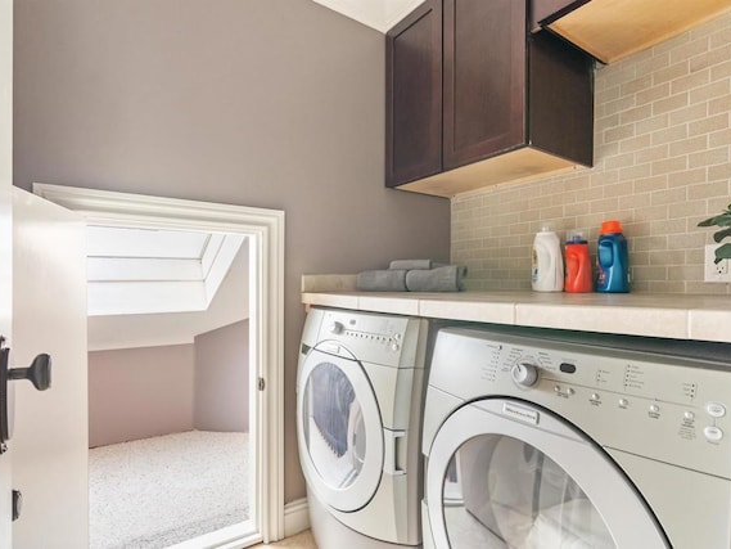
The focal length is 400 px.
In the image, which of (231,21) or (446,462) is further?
(231,21)

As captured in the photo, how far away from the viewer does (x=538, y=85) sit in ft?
5.00

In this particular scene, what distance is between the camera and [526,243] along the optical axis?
2.02 metres

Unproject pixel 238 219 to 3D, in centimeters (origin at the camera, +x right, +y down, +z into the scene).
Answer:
(-54, -23, 170)

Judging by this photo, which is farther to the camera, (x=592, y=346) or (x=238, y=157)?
(x=238, y=157)

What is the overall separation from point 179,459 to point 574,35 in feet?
10.4

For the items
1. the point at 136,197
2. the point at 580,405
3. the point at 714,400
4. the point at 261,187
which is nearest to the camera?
the point at 714,400

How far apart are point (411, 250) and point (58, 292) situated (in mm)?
1620

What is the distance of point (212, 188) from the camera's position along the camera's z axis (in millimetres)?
1663

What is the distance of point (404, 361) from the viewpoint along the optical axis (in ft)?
4.15

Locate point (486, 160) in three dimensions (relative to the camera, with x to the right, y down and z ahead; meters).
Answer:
(0.49, -0.47, 1.67)

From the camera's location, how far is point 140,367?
3066 mm

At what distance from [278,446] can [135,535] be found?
0.82 meters

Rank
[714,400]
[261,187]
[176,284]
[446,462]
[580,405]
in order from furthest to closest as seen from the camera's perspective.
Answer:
[176,284], [261,187], [446,462], [580,405], [714,400]

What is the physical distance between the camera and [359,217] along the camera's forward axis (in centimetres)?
208

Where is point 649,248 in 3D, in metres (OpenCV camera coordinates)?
(1.10, -0.10, 1.60)

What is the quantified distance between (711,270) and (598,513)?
43.1 inches

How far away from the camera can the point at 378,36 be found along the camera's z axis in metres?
2.13

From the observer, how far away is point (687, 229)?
1497mm

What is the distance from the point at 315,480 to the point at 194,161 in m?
1.37

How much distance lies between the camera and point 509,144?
5.06ft

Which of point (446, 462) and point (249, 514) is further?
point (249, 514)

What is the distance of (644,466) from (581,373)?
6.9 inches
